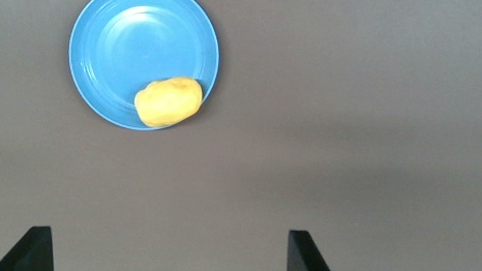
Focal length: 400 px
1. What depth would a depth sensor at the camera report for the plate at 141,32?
Estimated at 549 mm.
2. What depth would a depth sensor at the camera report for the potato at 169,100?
Estimated at 512 mm.
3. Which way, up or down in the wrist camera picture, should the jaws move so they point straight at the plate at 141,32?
Looks like up.
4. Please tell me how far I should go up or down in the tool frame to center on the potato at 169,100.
Offset is 7 mm up.
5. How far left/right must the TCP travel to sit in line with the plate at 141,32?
Approximately 66 mm left.
